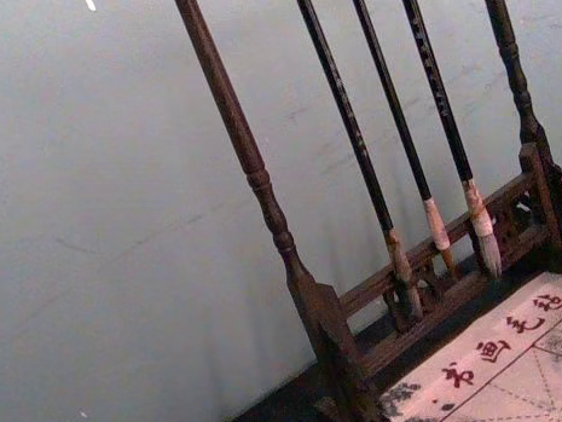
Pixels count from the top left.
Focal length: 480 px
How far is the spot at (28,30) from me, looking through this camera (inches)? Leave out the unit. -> 12.4
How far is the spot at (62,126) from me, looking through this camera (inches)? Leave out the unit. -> 13.1
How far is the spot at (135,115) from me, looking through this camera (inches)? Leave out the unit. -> 14.0
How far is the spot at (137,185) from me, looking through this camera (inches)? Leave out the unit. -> 14.3
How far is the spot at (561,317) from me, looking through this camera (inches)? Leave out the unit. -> 11.4
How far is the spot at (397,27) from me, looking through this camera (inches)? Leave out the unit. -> 17.4
